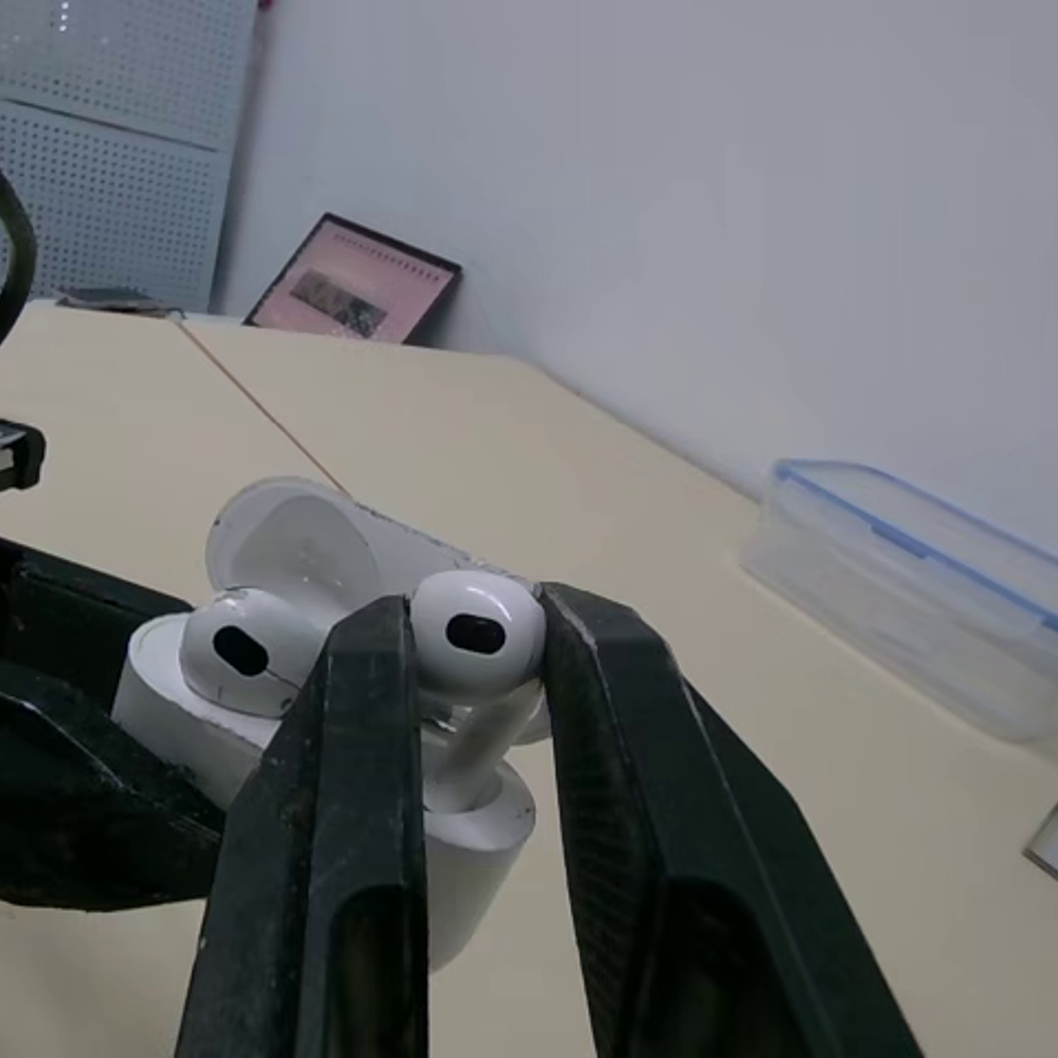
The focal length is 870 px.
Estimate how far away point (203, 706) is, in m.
0.094
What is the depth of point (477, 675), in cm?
9.3
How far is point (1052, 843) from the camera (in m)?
0.359
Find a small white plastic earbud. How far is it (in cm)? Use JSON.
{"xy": [250, 651], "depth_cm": 9.5}
